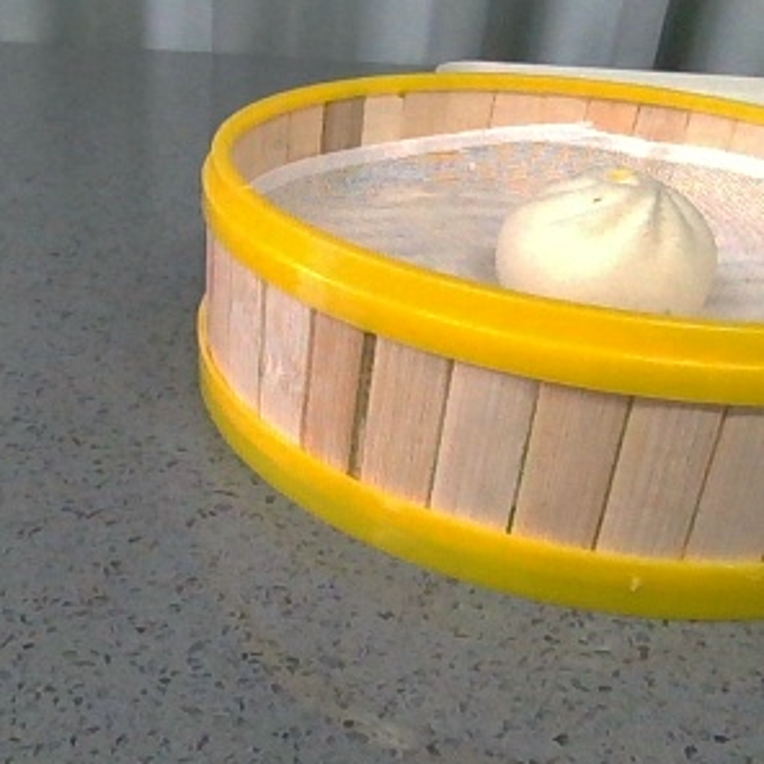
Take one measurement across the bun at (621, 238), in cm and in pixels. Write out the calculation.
Real size ≈ 5.6 cm
Opposite edges: (503, 220), (715, 253)
Size in pixels = √((715 - 503)² + (253 - 220)²) = 215 px
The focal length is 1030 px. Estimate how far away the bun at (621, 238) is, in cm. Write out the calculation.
Distance from the camera = focal length · real size / size in pixels = 1030 · 5.6 / 215 = 26.8 cm
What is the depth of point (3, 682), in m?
0.197
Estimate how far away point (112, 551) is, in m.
0.235
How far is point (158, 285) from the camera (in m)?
0.369
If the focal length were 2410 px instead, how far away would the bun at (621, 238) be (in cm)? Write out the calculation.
Distance from the camera = focal length · real size / size in pixels = 2410 · 5.6 / 215 = 62.8 cm
